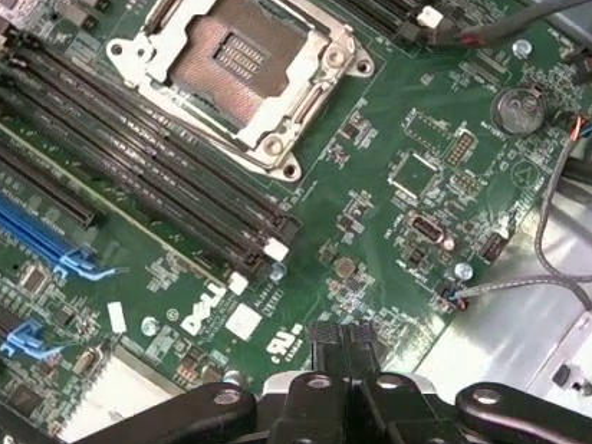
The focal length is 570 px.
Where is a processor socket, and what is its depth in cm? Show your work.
Position in the image: (233, 52)
Edges: (158, 0), (317, 113)
Size in pixels = √((317 - 158)² + (113 - 0)²) = 195 px
Real size ≈ 8.5 cm
Depth = focal length × real size / size in pixels = 570 × 8.5 / 195 = 24.8 cm
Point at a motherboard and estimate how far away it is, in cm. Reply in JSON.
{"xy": [165, 141], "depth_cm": 24.7}
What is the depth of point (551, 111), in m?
0.249
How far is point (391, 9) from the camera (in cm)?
24.4
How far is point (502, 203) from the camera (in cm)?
24.9
